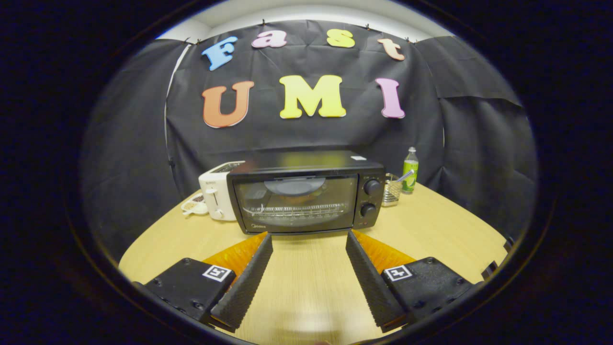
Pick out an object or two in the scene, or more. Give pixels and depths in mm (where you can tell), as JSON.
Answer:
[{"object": "green bottle", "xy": [410, 171]}, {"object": "black toaster oven", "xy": [306, 194], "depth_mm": 289}, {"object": "wire-mesh holder", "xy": [391, 189]}, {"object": "white slot toaster", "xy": [216, 194]}, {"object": "wooden table", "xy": [440, 225]}]

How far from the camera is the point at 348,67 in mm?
773

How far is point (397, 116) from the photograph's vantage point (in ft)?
2.671

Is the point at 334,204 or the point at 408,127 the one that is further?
the point at 408,127

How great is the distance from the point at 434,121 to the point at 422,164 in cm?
39.3

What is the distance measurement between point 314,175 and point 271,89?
2.685ft

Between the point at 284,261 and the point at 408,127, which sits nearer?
the point at 284,261

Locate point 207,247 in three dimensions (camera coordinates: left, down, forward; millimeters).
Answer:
(232, 177, 267)

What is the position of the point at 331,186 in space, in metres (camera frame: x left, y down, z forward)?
(-0.038, 0.017, 0.289)

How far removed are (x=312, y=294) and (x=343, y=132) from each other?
856mm

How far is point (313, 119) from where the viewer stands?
826 mm

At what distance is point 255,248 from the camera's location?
0.115 m

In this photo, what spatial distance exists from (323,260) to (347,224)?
10.7cm

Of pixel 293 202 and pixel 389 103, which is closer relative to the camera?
pixel 293 202

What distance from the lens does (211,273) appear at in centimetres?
6.1

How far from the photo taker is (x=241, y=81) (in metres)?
0.742

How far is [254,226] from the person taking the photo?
302 mm

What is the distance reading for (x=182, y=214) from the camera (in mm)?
393
